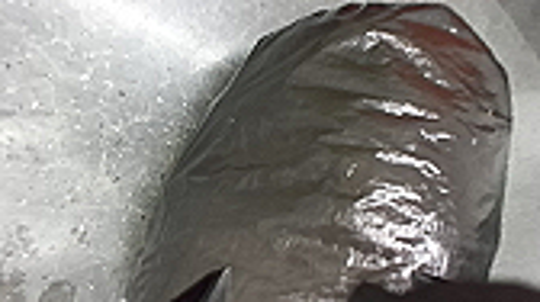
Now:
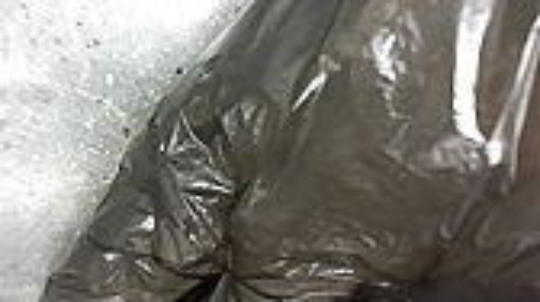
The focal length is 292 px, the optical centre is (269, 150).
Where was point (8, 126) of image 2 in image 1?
[88, 238]
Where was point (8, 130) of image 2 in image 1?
[89, 240]
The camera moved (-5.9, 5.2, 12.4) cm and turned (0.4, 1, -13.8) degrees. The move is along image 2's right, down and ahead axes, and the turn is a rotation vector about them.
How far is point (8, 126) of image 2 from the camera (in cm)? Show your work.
In image 1: (88, 238)
Lens distortion: small
Without the rotation = (88, 238) rotated by (-0.4, -1, 13.8) degrees = (64, 194)
Shift in y = 194 - 126 = 68 px
Pixels from centre = 194 - 150 = 44 px
Depth = (focal length * move down - pixels from centre * move ahead) / shift = (292 * 5.2 - 44 * 12.4) / 68 = (1518.4 - 545.6) / 68 = 972.8 / 68 = 14.3 cm
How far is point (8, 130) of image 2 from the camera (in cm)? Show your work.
In image 1: (89, 240)
Lens distortion: small
Without the rotation = (89, 240) rotated by (-0.4, -1, 13.8) degrees = (65, 196)
Shift in y = 196 - 130 = 66 px
Pixels from centre = 196 - 150 = 46 px
Depth = (focal length * move down - pixels from centre * move ahead) / shift = (292 * 5.2 - 46 * 12.4) / 66 = (1518.4 - 570.4) / 66 = 948 / 66 = 14.4 cm
